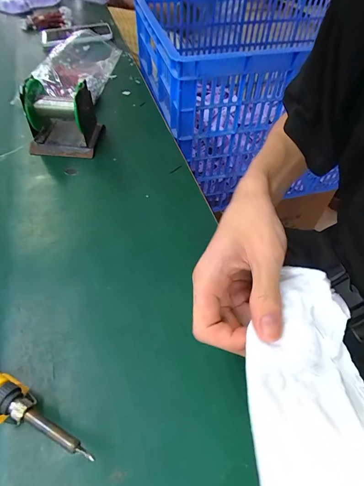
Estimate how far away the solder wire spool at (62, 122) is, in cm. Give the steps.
Opposite edges: (29, 126), (104, 126)
Physical span ≈ 11.1 cm
Apparent span = 104 - 29 = 75 px
Focal length ≈ 300 px
Distance from the camera = focal length · physical span / apparent span = 300 · 11.1 / 75 = 44.4 cm
